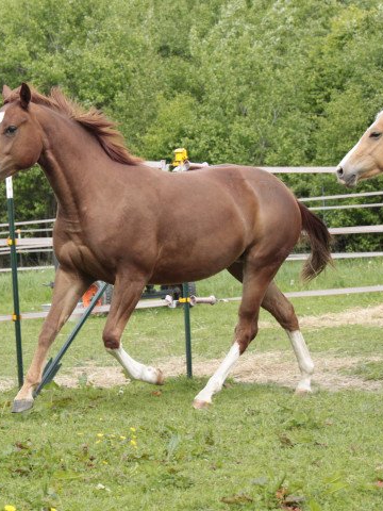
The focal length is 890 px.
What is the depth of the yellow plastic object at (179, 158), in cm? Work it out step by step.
Edge pixels: (180, 147), (180, 165)
Actual size ≈ 15.1 cm
Size in pixels = 165 - 147 = 18 px
Distance = focal length * actual size / size in pixels = 890 * 15.1 / 18 = 746.6 cm
